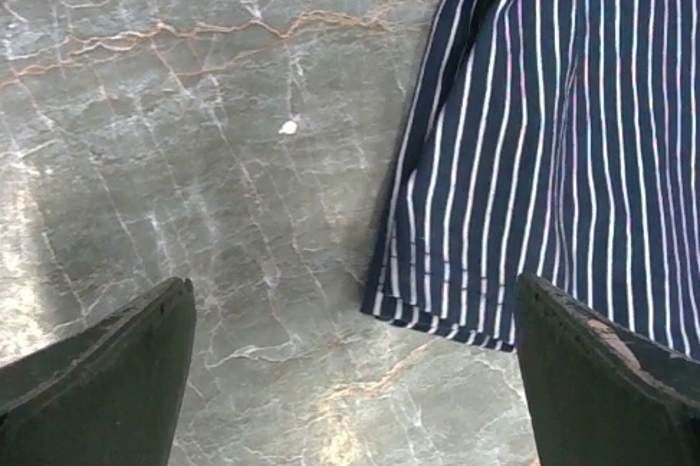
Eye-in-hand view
**Question:** After a 40 mm push forward along its pointing axis, is the end effector still shy of the striped cloth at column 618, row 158? Yes or no?
**Answer:** Yes

**Question:** In this wrist-cam shot, is the striped cloth right of the fingers? Yes or no?
**Answer:** Yes

